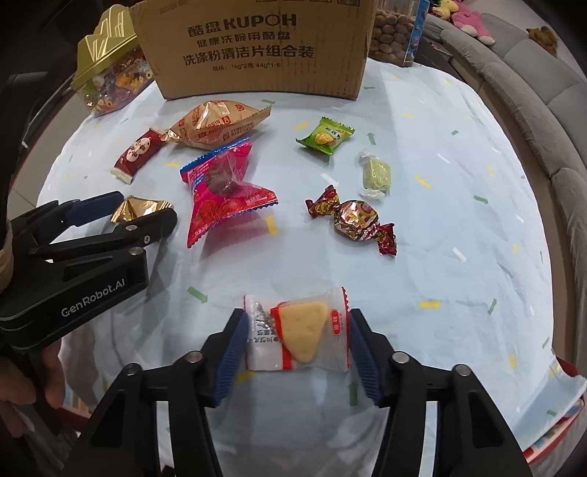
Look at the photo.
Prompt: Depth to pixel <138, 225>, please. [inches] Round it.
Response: 4

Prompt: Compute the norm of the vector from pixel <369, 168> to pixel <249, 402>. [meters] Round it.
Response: 0.17

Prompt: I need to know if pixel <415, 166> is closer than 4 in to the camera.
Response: no

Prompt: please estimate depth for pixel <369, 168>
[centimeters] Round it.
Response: 15

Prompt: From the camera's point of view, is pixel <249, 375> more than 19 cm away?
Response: no

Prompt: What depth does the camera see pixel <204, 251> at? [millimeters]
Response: 136

